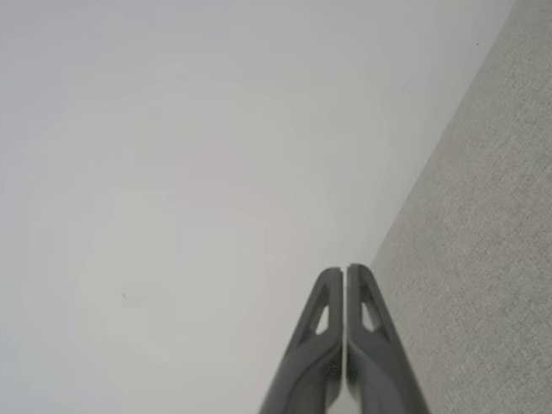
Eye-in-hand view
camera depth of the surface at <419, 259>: 33.8 centimeters
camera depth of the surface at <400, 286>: 35.6 centimeters
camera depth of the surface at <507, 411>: 19.3 centimeters
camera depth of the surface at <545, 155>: 22.1 centimeters
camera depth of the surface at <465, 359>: 23.3 centimeters
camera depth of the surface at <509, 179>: 24.8 centimeters
